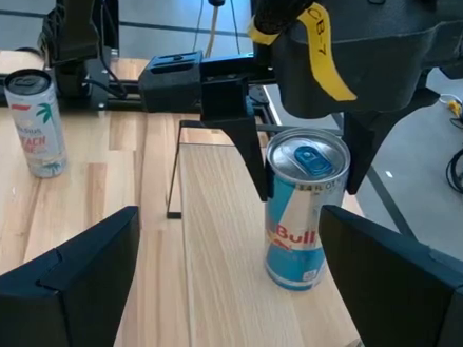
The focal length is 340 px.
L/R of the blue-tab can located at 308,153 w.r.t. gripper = right
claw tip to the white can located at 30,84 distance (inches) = 15.5
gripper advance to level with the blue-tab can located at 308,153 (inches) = 4.4
